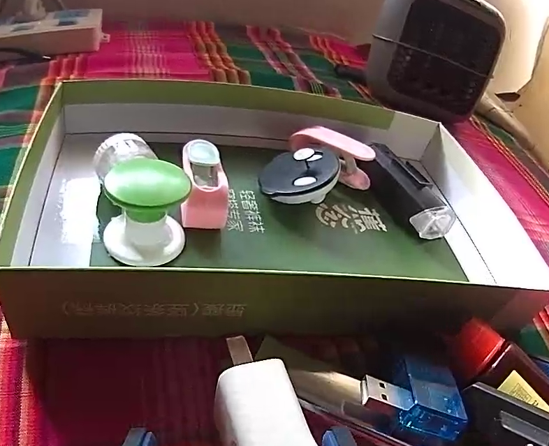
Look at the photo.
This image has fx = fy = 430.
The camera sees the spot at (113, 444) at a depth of 11.2 centimetres.
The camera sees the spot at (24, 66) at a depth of 29.6 centimetres.
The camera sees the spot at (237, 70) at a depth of 34.0 centimetres.
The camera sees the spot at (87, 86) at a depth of 21.5 centimetres.
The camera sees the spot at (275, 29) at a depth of 48.5 centimetres.
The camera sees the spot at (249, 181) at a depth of 22.6 centimetres.
